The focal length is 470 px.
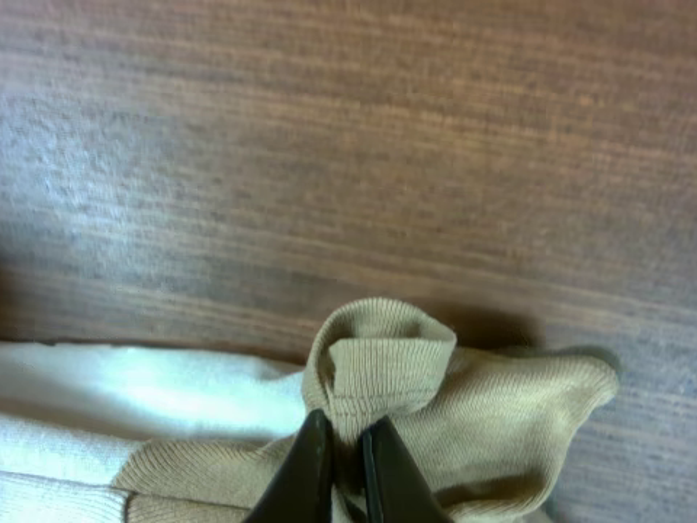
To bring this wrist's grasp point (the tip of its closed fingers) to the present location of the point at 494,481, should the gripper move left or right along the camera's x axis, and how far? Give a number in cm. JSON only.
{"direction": "right", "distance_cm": 4.0}

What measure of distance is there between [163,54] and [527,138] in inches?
4.42

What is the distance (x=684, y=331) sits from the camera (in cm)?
13.5

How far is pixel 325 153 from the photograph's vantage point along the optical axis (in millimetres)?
140

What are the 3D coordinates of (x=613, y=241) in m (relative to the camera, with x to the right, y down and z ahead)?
(0.078, -0.006, 0.136)

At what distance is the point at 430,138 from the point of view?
13.8 cm

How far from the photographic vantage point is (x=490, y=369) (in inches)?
5.15

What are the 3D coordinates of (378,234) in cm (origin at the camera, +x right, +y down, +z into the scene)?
(0.9, -0.8, 14.0)

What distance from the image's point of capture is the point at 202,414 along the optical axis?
0.14m

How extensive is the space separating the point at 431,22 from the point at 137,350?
5.17 inches

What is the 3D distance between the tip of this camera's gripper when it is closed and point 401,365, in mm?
17

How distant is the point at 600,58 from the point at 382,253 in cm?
8.5

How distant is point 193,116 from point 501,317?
0.361ft

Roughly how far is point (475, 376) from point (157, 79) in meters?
0.13

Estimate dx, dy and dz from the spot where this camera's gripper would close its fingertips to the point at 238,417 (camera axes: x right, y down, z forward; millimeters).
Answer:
(-33, 11, 43)

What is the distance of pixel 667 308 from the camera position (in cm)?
13.5

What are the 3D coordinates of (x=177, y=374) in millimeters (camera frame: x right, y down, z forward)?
(-50, 33, 139)

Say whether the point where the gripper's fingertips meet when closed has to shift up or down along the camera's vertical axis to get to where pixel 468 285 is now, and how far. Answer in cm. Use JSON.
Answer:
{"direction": "up", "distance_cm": 2.7}

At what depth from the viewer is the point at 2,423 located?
0.14m

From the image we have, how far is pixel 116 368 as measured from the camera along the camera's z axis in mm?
141

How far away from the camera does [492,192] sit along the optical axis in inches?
5.42
